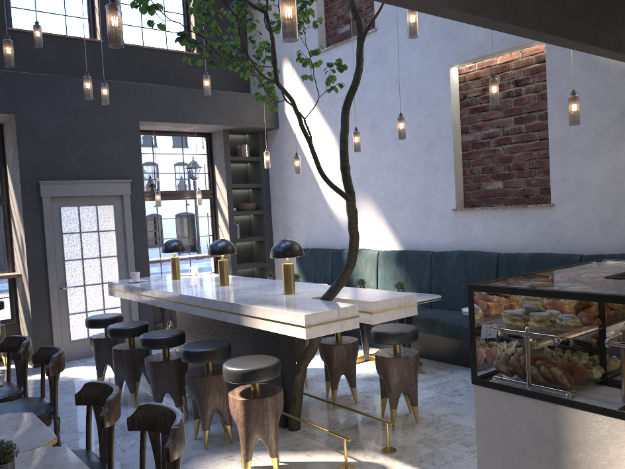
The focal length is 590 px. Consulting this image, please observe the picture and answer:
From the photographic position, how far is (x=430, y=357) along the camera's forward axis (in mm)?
6315

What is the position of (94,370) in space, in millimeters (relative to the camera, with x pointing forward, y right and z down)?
(6713, -2493, 1556)

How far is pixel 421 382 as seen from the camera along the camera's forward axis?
5523 millimetres

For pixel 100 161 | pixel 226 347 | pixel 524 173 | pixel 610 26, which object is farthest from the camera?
pixel 100 161

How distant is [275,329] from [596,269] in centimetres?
192

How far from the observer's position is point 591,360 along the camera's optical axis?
2.18 m

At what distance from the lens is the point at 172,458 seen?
2.26 meters

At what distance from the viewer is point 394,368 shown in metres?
4.39

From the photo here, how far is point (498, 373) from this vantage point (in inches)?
98.9

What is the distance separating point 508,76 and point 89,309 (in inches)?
223

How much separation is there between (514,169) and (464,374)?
2.19 metres

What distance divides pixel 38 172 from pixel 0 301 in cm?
159

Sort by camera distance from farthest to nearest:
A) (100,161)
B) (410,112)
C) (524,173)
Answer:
(100,161)
(410,112)
(524,173)

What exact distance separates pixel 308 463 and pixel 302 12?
3.10 meters

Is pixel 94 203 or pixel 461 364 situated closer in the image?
pixel 461 364

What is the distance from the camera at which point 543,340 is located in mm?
2336

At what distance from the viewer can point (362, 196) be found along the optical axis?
25.6ft

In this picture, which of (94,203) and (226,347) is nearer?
(226,347)

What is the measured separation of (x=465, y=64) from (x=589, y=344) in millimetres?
4957

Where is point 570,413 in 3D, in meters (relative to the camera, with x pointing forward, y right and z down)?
(2.26, 1.00, 0.69)

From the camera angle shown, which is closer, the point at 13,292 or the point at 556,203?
the point at 556,203

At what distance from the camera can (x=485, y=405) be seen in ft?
8.45

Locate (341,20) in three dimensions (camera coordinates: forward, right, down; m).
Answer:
(8.11, 0.40, -2.94)
